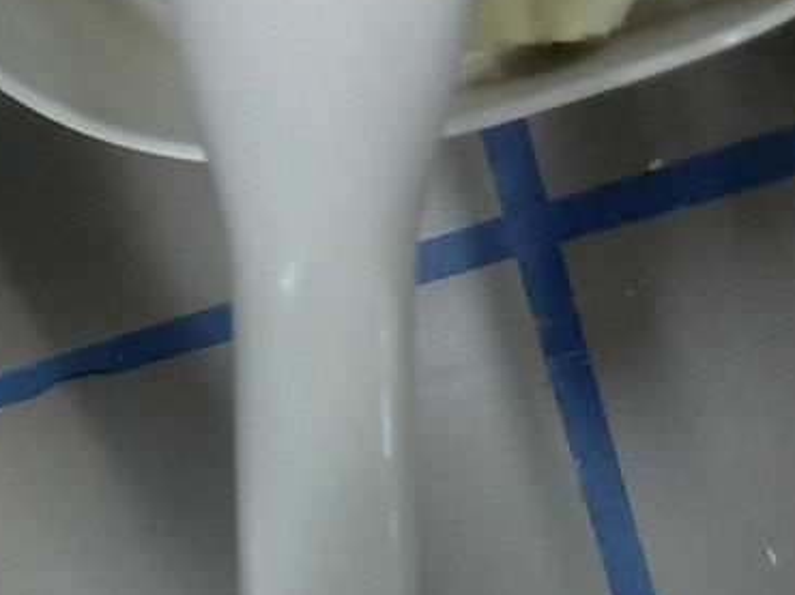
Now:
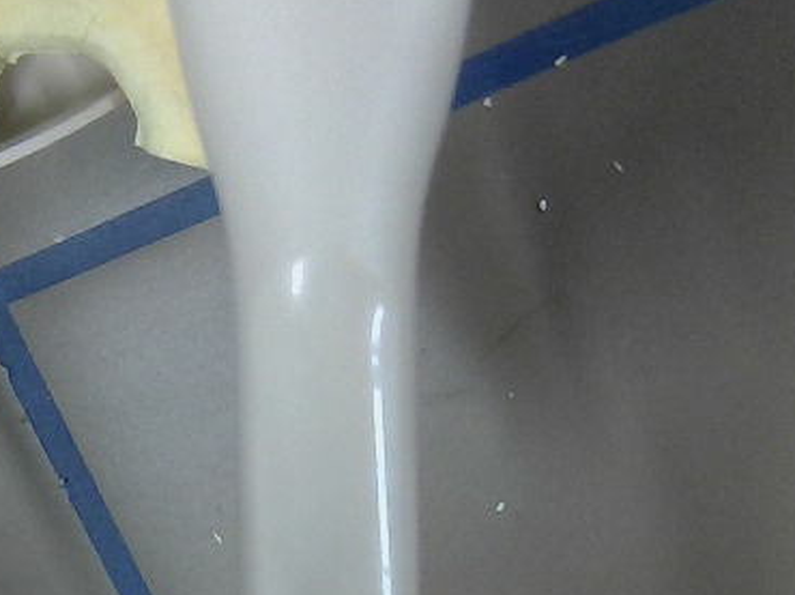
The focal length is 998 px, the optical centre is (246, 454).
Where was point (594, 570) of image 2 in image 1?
out of view
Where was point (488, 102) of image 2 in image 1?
out of view
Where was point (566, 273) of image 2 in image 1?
out of view
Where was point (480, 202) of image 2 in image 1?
out of view
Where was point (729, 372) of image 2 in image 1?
out of view
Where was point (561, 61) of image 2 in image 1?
out of view
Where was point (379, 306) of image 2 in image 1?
moved
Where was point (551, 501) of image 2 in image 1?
out of view
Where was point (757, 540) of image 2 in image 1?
out of view
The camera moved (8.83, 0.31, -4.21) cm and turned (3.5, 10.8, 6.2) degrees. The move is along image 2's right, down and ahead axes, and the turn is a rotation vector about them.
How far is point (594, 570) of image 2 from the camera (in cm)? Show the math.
Match in image 1: out of view, so can't triangulate
Depth ≈ 27.9 cm
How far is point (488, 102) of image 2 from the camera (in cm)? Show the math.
Match in image 1: out of view, so can't triangulate
Depth ≈ 23.8 cm
